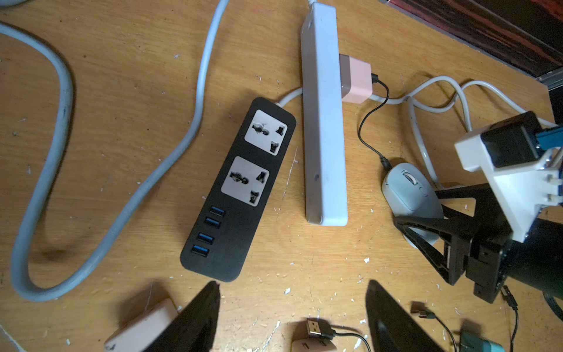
the black power strip at x=240, y=189–the pink charger at x=356, y=80 distance: 16.8 cm
far object the black power strip vs the mouse: the mouse
length of the black power strip: 15.7 cm
the pink charger range from camera: 22.0 cm
estimated depth of the loose USB plug: 19.8 cm
width across the black power strip: 4.8 cm
